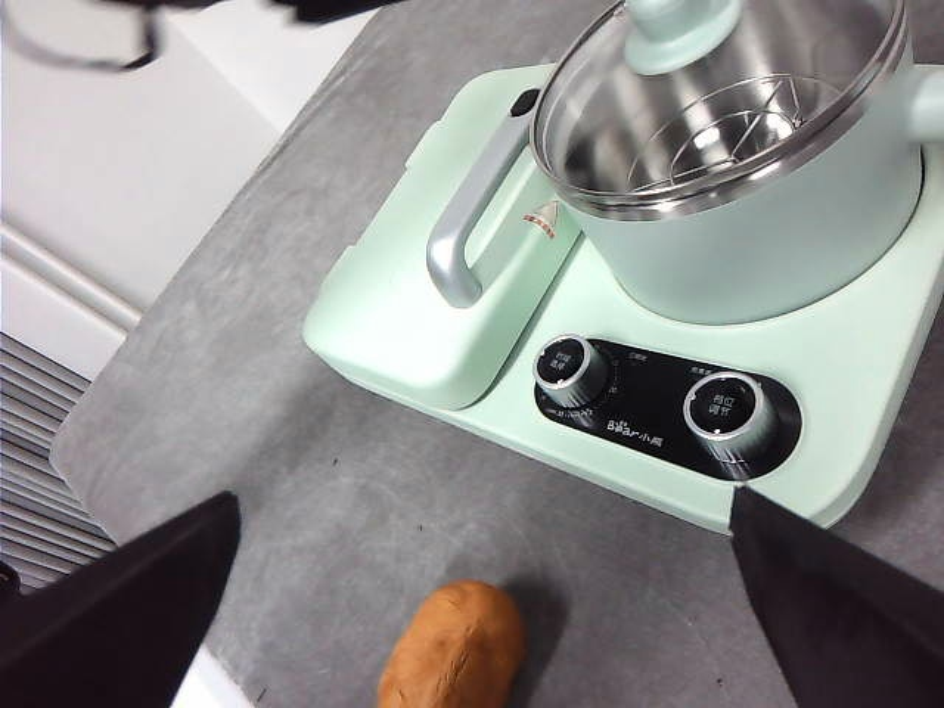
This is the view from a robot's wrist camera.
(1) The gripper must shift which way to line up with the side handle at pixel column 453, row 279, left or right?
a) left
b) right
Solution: a)
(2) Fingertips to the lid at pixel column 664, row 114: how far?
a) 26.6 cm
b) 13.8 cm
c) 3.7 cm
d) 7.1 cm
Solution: a)
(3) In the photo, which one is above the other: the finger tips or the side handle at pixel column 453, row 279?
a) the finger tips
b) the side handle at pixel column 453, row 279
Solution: b)
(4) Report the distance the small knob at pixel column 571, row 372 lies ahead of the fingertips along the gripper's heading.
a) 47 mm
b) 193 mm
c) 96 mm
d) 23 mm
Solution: b)
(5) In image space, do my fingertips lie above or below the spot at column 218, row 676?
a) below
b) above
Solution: b)
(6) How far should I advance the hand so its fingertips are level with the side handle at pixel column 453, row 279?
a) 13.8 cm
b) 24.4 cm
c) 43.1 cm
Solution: b)
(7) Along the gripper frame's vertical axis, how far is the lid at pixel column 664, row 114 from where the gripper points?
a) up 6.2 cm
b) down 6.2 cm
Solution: a)
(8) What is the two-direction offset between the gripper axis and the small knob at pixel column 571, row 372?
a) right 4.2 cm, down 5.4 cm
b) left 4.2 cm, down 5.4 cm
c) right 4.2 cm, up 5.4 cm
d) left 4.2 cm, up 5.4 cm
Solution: a)
